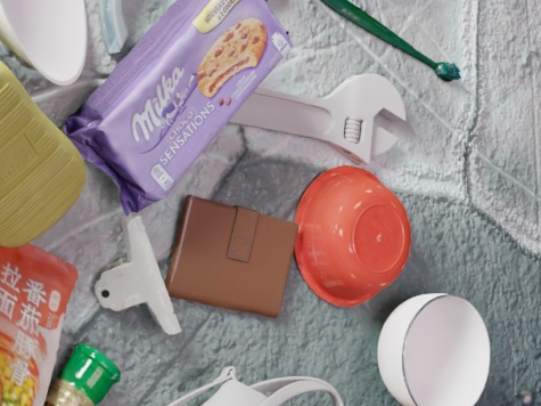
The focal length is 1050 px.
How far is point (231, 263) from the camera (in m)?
0.89
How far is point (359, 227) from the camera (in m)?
0.94
